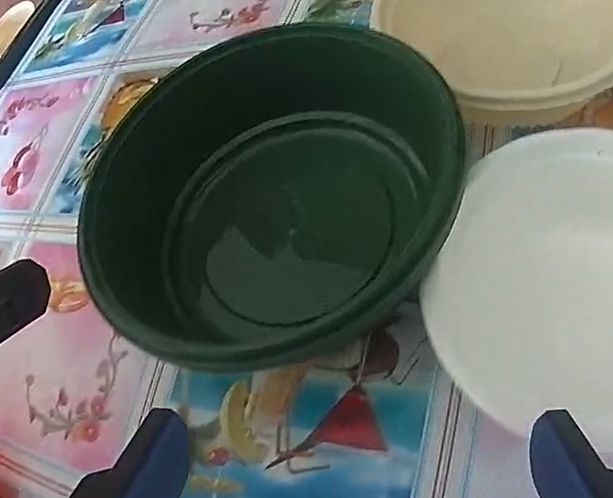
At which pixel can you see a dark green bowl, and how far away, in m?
(275, 198), 0.291 m

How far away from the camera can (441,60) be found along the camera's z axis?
306 millimetres

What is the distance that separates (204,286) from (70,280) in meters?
0.098

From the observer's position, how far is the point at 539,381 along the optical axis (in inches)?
7.76

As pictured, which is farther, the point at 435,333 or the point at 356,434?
the point at 356,434

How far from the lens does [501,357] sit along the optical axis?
192mm

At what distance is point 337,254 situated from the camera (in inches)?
10.41

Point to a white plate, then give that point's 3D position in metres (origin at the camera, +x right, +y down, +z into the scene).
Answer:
[594,289], at (0.121, 0.017, 0.215)

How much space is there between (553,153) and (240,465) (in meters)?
0.188

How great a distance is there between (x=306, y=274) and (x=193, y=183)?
8.8 centimetres

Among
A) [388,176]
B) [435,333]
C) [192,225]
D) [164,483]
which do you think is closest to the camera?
[164,483]

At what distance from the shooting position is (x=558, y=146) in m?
0.210

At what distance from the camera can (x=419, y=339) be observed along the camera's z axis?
0.234 meters

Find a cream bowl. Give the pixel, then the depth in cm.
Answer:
[512, 25], 30.4 cm

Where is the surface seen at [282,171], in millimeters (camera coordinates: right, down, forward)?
(-13, -41, 297)

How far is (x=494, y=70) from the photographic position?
11.47 inches

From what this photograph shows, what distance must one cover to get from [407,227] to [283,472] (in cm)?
12.4

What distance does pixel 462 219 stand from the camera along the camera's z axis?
0.207 metres

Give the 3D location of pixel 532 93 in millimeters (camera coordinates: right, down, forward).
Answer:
(95, -68, 220)

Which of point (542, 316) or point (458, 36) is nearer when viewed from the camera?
point (542, 316)
